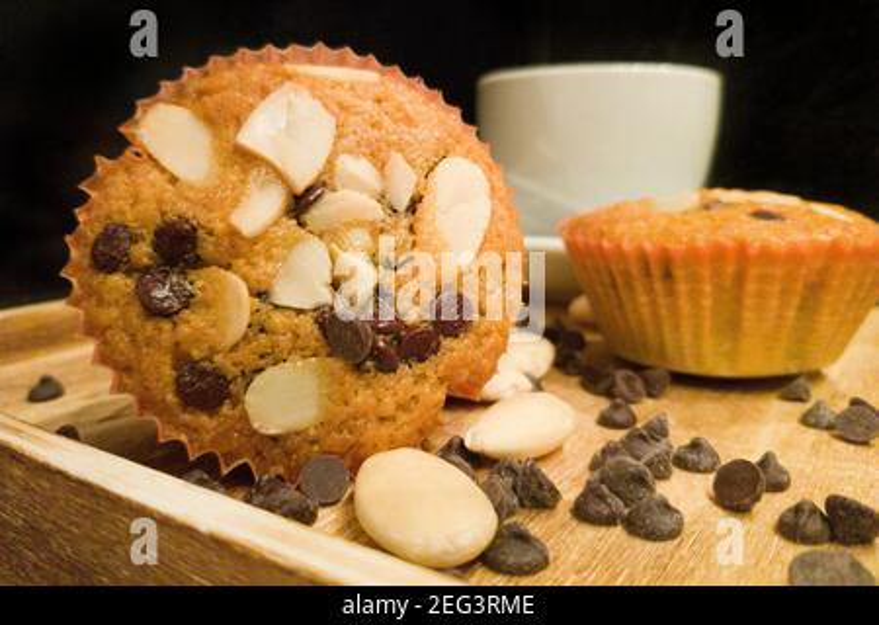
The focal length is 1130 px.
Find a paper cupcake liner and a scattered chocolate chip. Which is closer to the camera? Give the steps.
Paper cupcake liner: pixel (170, 94), depth ≈ 18.0 cm
Scattered chocolate chip: pixel (829, 569), depth ≈ 14.6 cm
Comparison: 14.6 < 18.0
Closer: scattered chocolate chip
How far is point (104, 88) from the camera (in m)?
0.263
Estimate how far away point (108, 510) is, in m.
0.149
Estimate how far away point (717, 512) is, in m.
0.166
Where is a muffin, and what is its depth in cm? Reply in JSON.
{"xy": [292, 256], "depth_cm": 17.2}
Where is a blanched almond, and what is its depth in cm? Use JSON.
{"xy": [422, 508], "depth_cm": 15.3}
